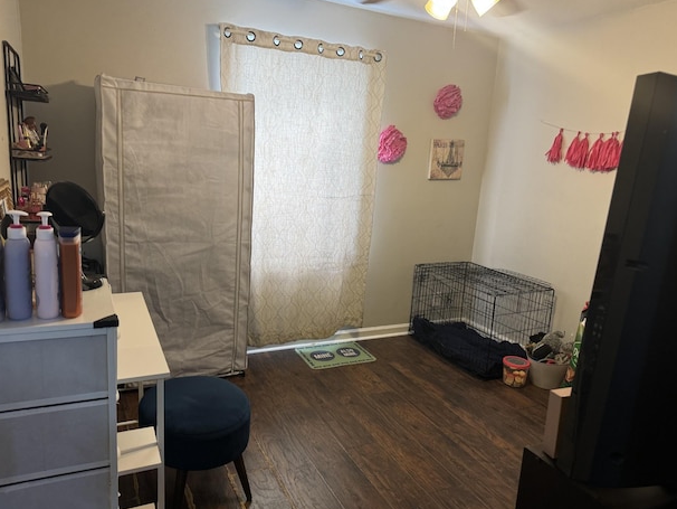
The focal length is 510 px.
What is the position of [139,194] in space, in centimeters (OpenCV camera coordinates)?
(-104, -31, 266)

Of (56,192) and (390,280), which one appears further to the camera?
(390,280)

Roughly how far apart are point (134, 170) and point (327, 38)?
153cm

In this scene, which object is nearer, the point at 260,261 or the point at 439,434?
the point at 439,434

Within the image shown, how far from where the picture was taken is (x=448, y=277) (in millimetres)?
4146

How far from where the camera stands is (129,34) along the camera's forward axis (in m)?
2.83

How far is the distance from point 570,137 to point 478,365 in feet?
5.34

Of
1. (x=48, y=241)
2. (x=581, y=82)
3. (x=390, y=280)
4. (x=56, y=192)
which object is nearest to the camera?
(x=48, y=241)

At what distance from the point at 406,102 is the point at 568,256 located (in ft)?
5.08

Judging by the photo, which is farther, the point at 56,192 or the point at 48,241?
the point at 56,192

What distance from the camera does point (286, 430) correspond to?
2621mm

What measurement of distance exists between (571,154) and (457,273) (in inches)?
50.8

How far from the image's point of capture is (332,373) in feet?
10.8

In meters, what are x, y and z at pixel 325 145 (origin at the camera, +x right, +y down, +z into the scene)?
(-0.09, -0.72, 3.38)

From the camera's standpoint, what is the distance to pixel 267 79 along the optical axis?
313cm

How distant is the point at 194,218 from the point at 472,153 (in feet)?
7.48

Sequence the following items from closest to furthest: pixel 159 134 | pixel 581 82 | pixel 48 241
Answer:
pixel 48 241
pixel 159 134
pixel 581 82

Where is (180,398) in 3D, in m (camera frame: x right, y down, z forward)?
(-0.62, 0.57, 2.01)

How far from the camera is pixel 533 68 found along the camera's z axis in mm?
3602

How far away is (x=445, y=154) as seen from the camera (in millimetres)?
3867

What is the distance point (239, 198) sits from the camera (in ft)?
9.45

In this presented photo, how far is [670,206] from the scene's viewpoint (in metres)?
0.81

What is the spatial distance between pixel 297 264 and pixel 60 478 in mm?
2194
